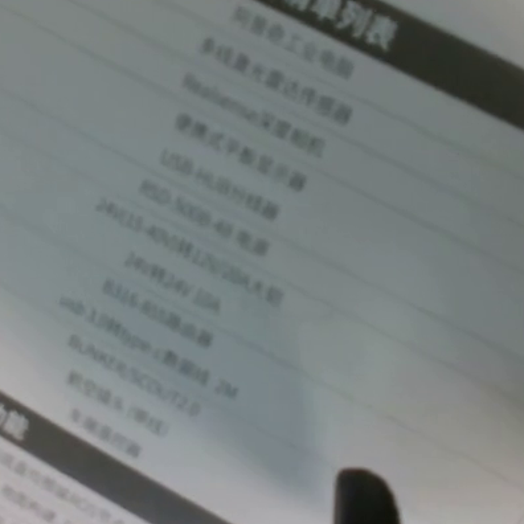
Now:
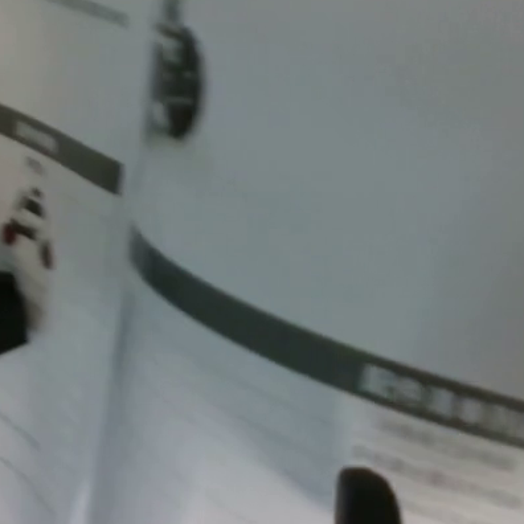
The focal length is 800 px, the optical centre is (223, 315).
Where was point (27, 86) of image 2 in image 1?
out of view
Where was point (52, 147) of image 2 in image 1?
out of view
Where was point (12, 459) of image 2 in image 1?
out of view
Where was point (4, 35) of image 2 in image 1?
out of view
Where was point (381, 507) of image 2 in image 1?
on the gripper
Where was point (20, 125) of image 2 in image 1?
out of view
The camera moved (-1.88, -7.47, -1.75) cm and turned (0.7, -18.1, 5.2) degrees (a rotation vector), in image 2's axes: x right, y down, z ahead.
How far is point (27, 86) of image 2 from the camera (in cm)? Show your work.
Same point in image 1: out of view, so can't triangulate
Depth by eye: about 23.7 cm
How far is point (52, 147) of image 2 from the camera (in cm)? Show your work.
Same point in image 1: out of view, so can't triangulate
Depth by eye: about 23.4 cm
